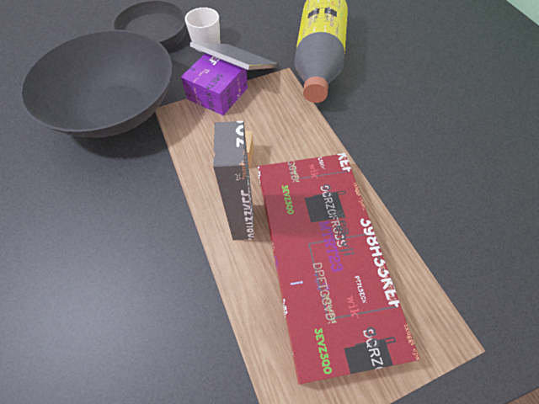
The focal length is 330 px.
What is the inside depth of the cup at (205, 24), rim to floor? 1.4 inches
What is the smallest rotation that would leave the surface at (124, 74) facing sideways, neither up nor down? 53°
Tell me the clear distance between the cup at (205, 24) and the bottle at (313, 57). 4.7 inches
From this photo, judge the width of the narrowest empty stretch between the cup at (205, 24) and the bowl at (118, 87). 2.5 inches
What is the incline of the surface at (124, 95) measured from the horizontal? 0°
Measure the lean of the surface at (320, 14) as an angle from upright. 79°
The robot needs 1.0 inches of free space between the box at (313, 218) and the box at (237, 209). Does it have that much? no
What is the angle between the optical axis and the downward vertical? 29°
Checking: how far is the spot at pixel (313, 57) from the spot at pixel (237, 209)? 9.4 inches
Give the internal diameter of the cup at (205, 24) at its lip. 1.8 inches
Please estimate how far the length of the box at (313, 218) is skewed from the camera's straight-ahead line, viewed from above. 9°
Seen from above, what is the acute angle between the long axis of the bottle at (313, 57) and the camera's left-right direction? 81°
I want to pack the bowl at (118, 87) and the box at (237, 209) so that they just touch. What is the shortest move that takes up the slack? 5.4 inches
